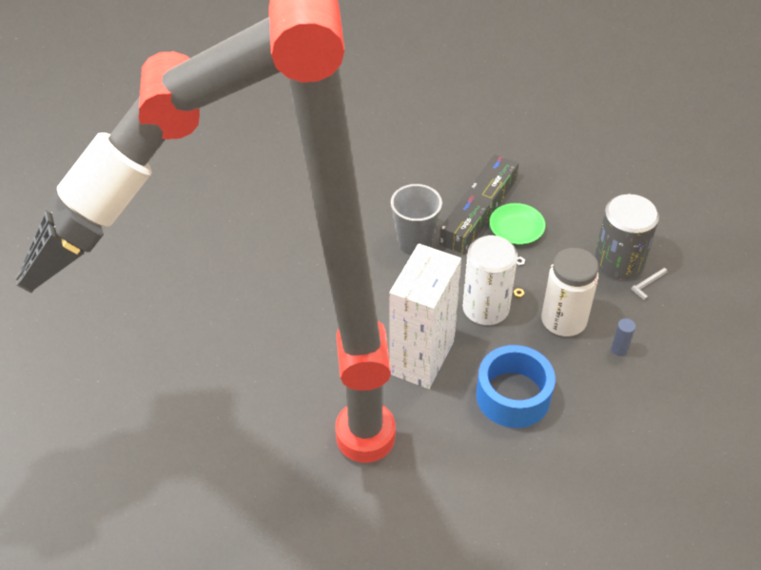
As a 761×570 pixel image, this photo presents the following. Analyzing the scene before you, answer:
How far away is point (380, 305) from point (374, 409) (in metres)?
0.257

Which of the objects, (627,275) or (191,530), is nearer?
(191,530)

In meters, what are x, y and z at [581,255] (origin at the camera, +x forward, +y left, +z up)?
(1.348, -0.267, 0.040)

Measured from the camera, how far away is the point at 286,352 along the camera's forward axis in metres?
1.399

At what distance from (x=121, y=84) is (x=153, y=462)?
76.8 cm

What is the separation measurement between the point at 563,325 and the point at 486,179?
11.44 inches

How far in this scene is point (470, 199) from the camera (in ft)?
5.028

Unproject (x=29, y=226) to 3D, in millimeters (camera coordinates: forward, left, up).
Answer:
(1554, 536, 90)

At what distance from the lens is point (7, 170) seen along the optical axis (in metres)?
1.633

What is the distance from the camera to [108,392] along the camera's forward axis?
4.455 feet

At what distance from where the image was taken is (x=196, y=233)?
5.064 ft

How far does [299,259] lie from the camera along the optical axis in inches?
59.38

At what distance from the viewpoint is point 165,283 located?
4.855 ft

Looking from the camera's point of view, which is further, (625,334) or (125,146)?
(625,334)

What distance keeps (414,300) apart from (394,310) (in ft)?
0.135

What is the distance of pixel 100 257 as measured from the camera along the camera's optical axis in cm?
151.2

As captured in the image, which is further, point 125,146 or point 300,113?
point 125,146
